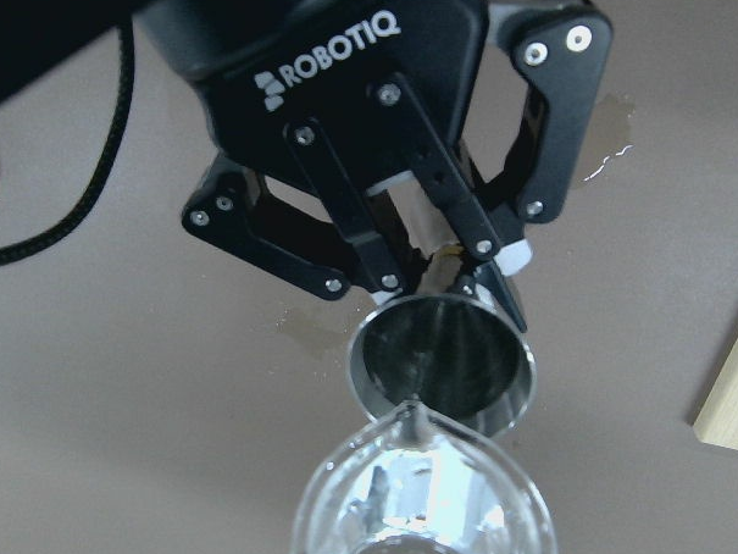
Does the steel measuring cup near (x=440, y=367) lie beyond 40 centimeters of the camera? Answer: no
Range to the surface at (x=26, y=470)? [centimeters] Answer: Close to 57 centimeters.
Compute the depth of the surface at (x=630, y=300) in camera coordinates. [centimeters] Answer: Looks like 40 centimeters.
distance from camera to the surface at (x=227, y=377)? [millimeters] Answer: I'd estimate 482 millimeters.
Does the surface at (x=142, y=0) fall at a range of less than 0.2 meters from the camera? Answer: yes
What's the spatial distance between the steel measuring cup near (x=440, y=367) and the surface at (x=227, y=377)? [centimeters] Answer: Approximately 34 centimeters.
